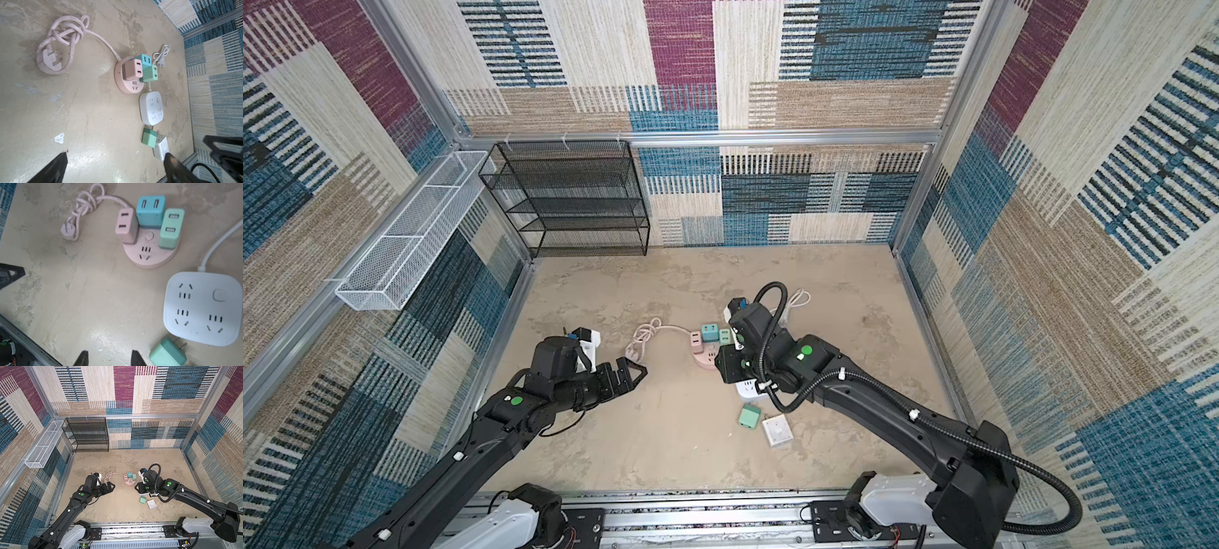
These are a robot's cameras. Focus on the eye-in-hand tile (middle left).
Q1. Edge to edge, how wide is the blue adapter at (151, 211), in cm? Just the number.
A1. 4.0

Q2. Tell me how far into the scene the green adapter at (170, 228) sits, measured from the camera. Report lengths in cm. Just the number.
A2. 17.6

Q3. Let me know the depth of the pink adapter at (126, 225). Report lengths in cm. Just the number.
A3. 20.1

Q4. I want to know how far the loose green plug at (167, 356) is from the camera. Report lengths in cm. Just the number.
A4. 20.4

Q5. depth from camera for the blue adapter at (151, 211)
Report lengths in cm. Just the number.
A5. 18.8

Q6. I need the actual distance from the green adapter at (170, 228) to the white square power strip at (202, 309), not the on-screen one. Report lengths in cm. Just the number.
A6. 11.9

